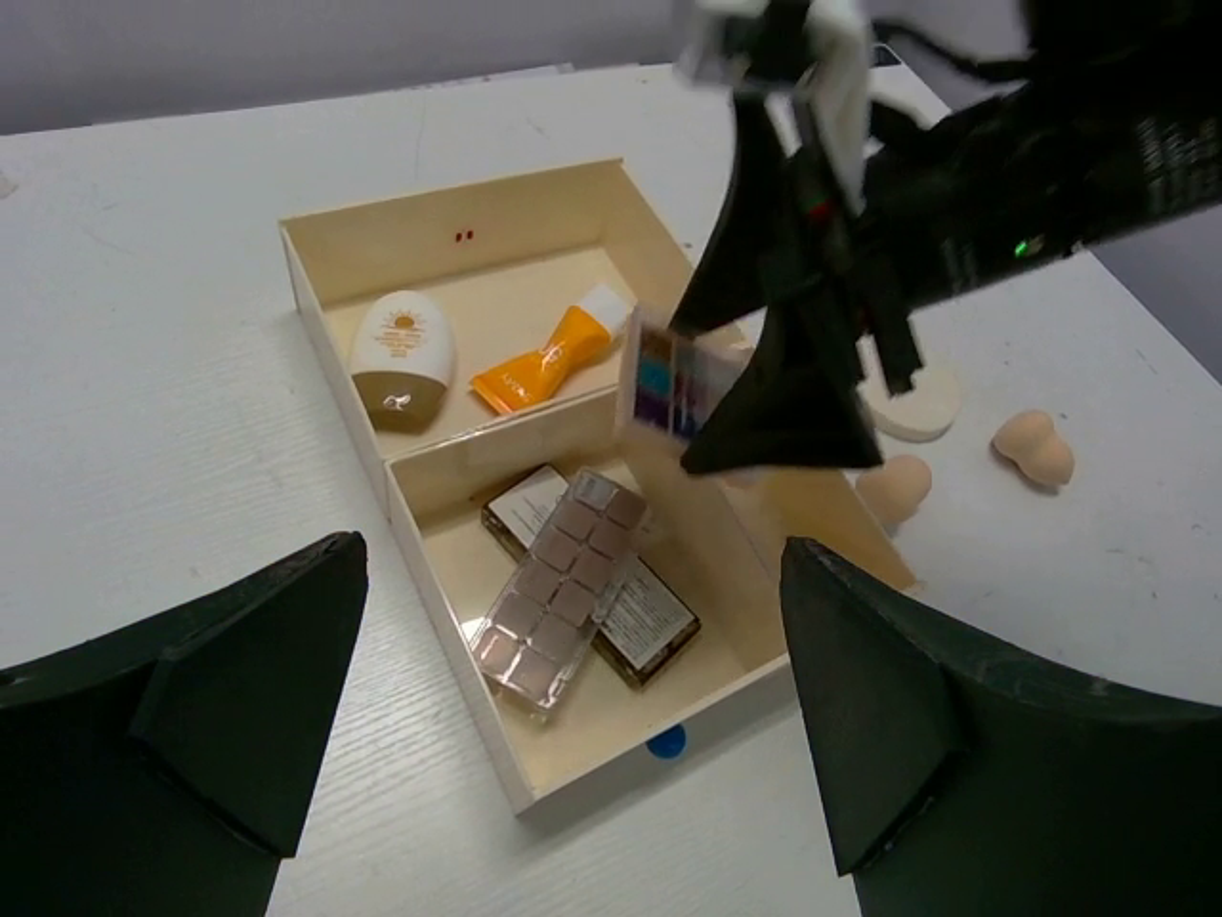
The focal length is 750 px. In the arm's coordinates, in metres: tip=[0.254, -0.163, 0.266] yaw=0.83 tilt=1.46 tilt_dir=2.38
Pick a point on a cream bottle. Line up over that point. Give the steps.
Cream bottle: at (401, 363)
Spot straight below the gripper: (468, 782)
Error right in the image ≈ -0.063 m
Error up in the image ≈ 0.217 m
Image right, in the arm's axes = (cos(yaw), sin(yaw)) = (cos(0.83), sin(0.83)) = (0.675, 0.738)
Image up, in the arm's axes = (-sin(yaw), cos(yaw)) = (-0.738, 0.675)
Move = error right · image right + error up · image up = -0.063 · (0.675, 0.738) + 0.217 · (-0.738, 0.675) = (-0.203, 0.100) m
Goal = tip + move = (0.254, -0.163) + (-0.203, 0.100) = (0.051, -0.063) m
Distance to move = √((-0.203)² + 0.100²) = 0.226 m
Lined up already (within 0.02 m)? 0.226 ≥ 0.02, so no
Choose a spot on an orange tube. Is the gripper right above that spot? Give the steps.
Orange tube: at (524, 381)
Spot straight below the gripper: (468, 782)
Error right in the image ≈ 0.008 m
Error up in the image ≈ 0.222 m
Image right, in the arm's axes = (cos(yaw), sin(yaw)) = (cos(0.83), sin(0.83)) = (0.675, 0.738)
Image up, in the arm's axes = (-sin(yaw), cos(yaw)) = (-0.738, 0.675)
Move = error right · image right + error up · image up = 0.008 · (0.675, 0.738) + 0.222 · (-0.738, 0.675) = (-0.158, 0.156) m
Goal = tip + move = (0.254, -0.163) + (-0.158, 0.156) = (0.096, -0.007) m
Distance to move = √((-0.158)² + 0.156²) = 0.222 m
Lined up (within 0.02 m)? 0.222 ≥ 0.02, so no
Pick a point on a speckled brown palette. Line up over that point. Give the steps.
Speckled brown palette: at (541, 625)
Spot straight below the gripper: (468, 782)
Error right in the image ≈ 0.026 m
Error up in the image ≈ 0.068 m
Image right, in the arm's axes = (cos(yaw), sin(yaw)) = (cos(0.83), sin(0.83)) = (0.675, 0.738)
Image up, in the arm's axes = (-sin(yaw), cos(yaw)) = (-0.738, 0.675)
Move = error right · image right + error up · image up = 0.026 · (0.675, 0.738) + 0.068 · (-0.738, 0.675) = (-0.033, 0.065) m
Goal = tip + move = (0.254, -0.163) + (-0.033, 0.065) = (0.221, -0.098) m
Distance to move = √((-0.033)² + 0.065²) = 0.073 m
Lined up already (within 0.02 m)? 0.073 ≥ 0.02, so no
